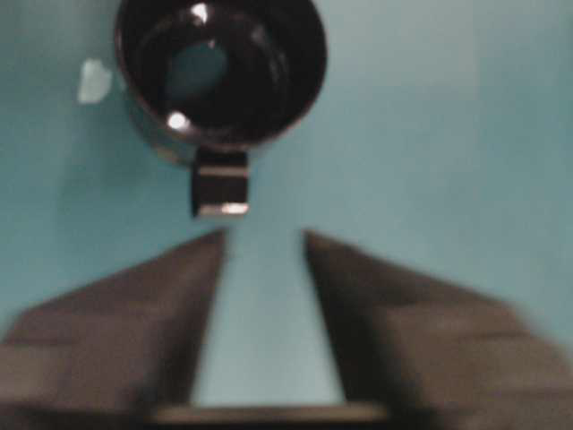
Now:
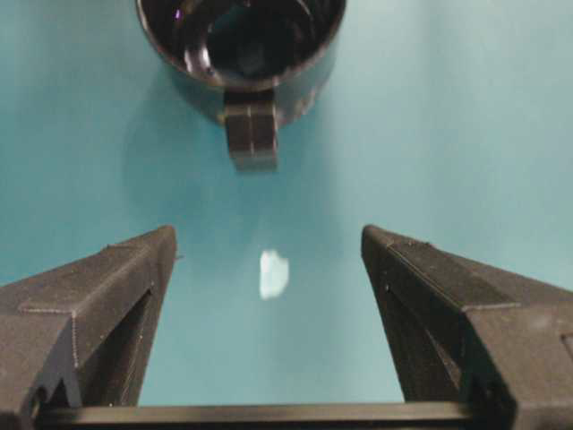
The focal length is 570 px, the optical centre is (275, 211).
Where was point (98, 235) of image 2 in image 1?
out of view
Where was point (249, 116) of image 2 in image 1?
moved
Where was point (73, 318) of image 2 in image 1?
on the gripper
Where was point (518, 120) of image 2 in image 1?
out of view
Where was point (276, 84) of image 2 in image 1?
moved
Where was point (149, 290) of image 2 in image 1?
on the gripper
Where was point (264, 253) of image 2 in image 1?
[88, 59]
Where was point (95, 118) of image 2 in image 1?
out of view
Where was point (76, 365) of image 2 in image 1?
on the gripper
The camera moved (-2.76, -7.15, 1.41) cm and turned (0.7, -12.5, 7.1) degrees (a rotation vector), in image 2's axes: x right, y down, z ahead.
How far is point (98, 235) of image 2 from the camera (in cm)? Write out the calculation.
In image 1: out of view, so can't triangulate
Estimated depth ≈ 23.9 cm
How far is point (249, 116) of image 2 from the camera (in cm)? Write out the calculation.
In image 1: it moved, so can't triangulate
Estimated depth ≈ 18.1 cm
